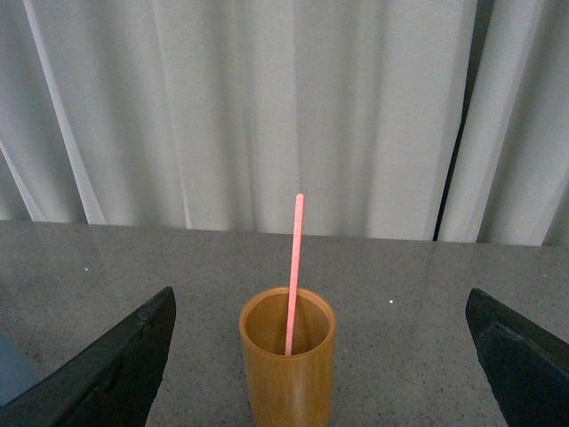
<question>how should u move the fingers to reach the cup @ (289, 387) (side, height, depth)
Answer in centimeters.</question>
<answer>The fingertips will meet the cup after a gripper-frame move of 0.5 cm left, 18.2 cm down and 9.6 cm forward.</answer>
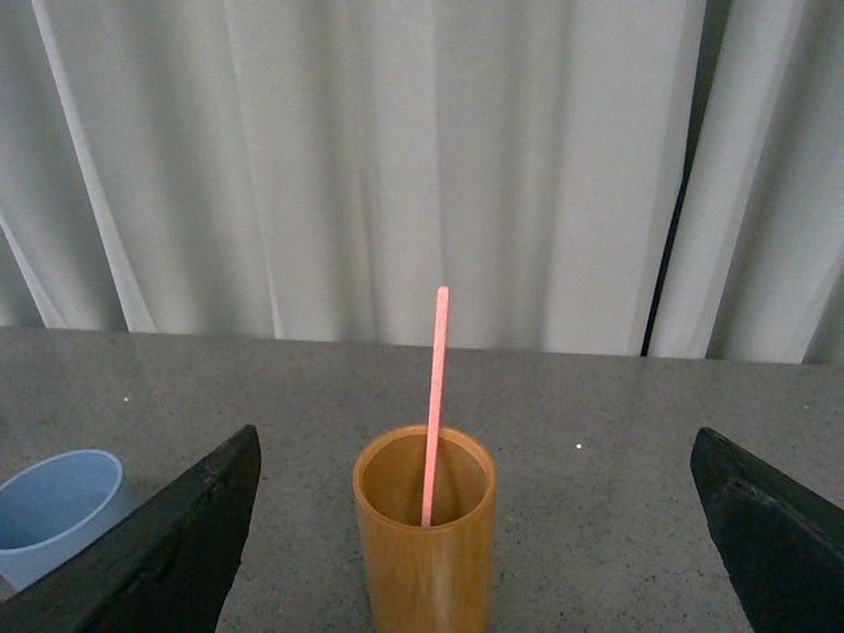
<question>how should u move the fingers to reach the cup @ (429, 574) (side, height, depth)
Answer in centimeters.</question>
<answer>The fingertips will meet the cup @ (429, 574) after a gripper-frame move of 0.5 cm left, 18.1 cm down and 9.5 cm forward.</answer>
